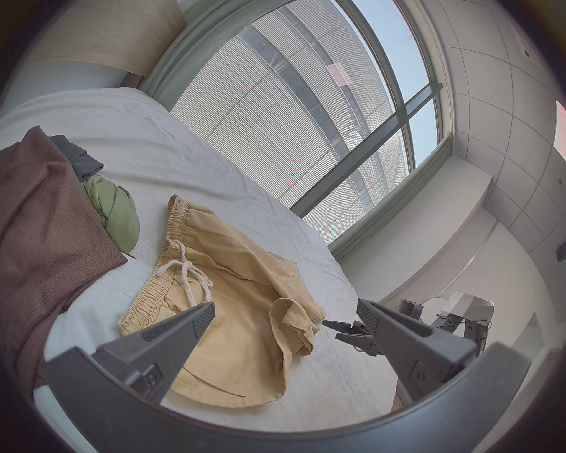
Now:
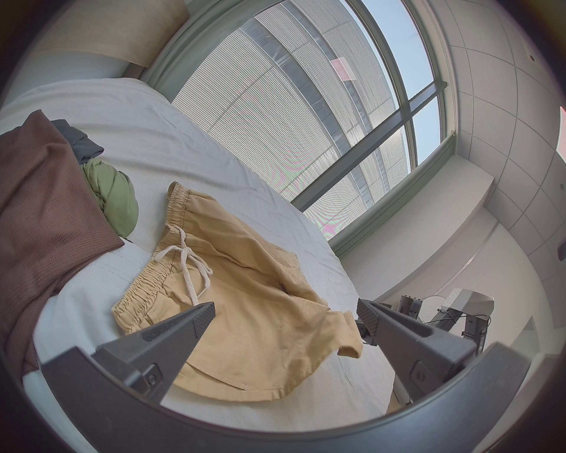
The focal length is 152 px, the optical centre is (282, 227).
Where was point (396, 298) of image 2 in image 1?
[397, 301]
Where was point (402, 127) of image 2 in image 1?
[399, 130]
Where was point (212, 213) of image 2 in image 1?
[210, 227]
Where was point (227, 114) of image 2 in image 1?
[225, 121]
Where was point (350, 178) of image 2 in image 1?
[348, 182]
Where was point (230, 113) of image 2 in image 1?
[229, 120]
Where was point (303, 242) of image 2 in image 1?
[302, 248]
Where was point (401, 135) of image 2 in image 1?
[398, 138]
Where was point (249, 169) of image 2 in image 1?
[248, 176]
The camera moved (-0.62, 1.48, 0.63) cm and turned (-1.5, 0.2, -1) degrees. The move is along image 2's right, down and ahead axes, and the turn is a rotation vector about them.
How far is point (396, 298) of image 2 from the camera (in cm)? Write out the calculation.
In image 1: (397, 301)
Lens distortion: too large to triangulate
Depth by eye ≈ 174.7 cm
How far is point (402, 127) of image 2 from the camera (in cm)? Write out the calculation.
In image 1: (399, 130)
Lens distortion: too large to triangulate
Depth by eye ≈ 122.3 cm
